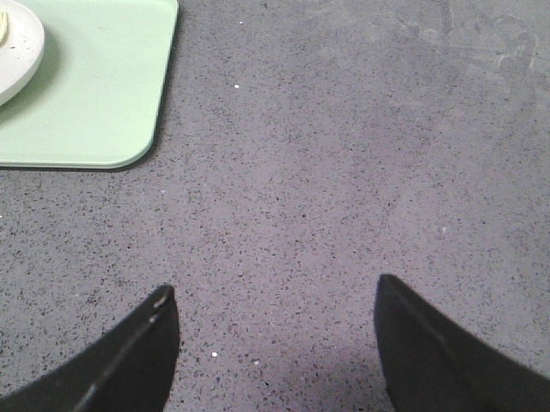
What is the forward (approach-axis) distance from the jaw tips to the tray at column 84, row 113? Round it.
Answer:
0.30 meters
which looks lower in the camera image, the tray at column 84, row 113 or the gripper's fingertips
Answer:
the gripper's fingertips
